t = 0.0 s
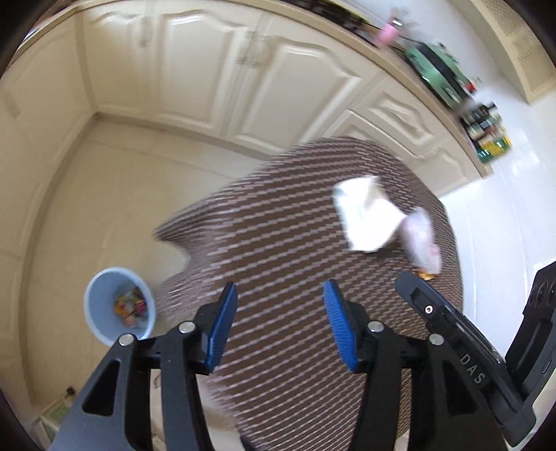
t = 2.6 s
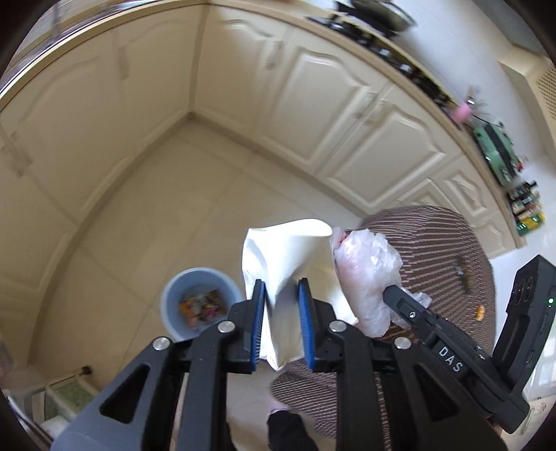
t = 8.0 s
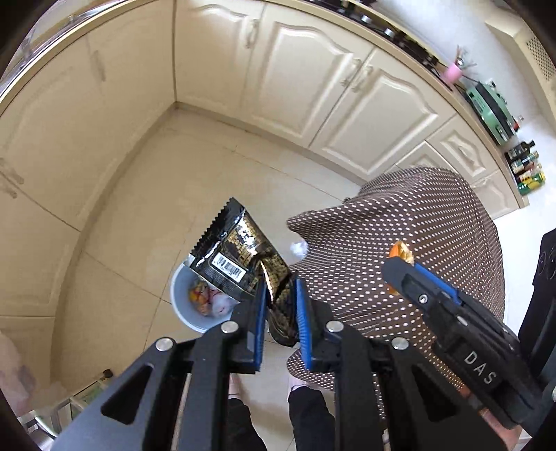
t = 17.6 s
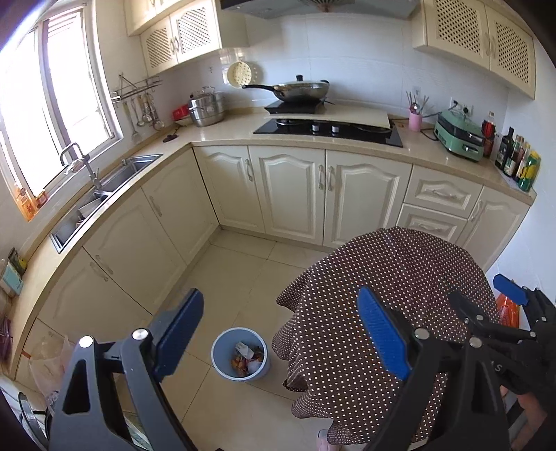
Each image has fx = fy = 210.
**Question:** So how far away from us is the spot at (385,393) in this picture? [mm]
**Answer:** 274mm

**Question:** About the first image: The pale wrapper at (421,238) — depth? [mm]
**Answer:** 263mm

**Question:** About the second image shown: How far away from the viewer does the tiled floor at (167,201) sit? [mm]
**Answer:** 872mm

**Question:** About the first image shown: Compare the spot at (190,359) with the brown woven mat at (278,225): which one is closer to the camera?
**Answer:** The spot at (190,359)

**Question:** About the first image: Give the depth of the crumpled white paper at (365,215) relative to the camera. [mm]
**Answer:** 237mm

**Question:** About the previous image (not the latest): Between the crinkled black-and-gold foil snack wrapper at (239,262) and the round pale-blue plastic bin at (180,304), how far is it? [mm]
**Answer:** 584mm

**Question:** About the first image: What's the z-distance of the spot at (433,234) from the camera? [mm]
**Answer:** 350mm

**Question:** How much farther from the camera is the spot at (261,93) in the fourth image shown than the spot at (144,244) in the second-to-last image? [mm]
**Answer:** 515mm

